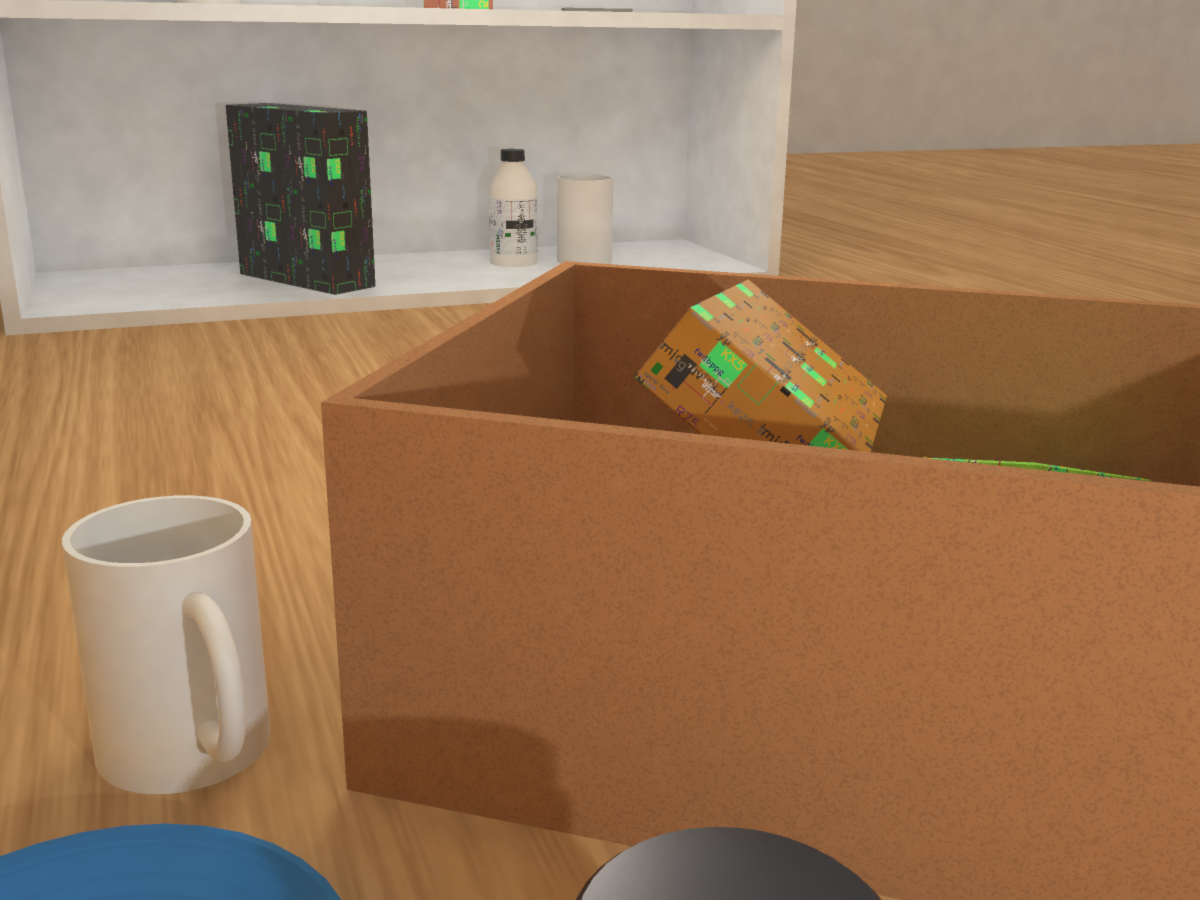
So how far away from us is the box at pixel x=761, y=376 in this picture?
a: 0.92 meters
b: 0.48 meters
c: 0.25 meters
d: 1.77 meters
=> b
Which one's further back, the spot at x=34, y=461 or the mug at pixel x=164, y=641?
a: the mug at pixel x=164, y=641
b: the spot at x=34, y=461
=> b
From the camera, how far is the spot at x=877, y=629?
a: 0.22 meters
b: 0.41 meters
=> b
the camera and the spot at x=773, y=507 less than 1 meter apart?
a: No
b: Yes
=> b
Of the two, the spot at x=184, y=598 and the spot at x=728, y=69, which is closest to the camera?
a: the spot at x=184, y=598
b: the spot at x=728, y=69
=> a
